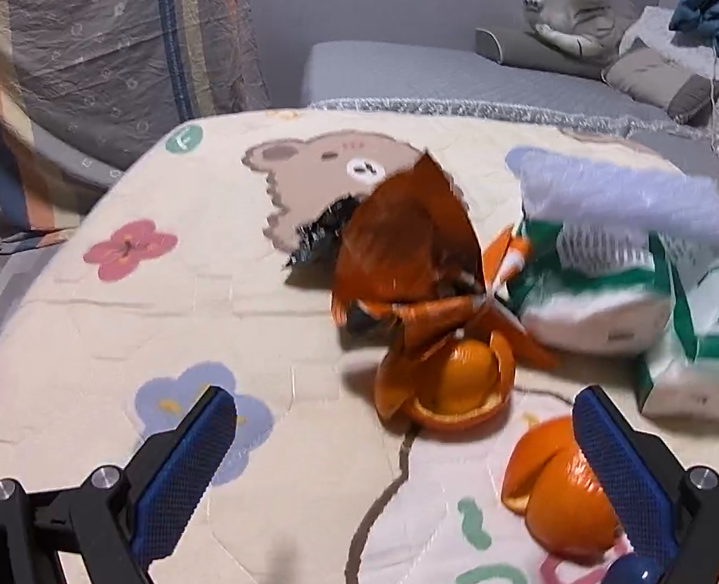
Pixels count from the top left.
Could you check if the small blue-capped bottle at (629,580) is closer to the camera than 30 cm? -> Yes.
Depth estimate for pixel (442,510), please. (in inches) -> 6.4 in.
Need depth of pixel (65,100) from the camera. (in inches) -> 43.2 in.
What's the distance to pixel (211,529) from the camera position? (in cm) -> 15.4 cm.
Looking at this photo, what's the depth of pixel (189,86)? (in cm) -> 119.8 cm.
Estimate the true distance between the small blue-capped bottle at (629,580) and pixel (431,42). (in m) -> 2.032 m.
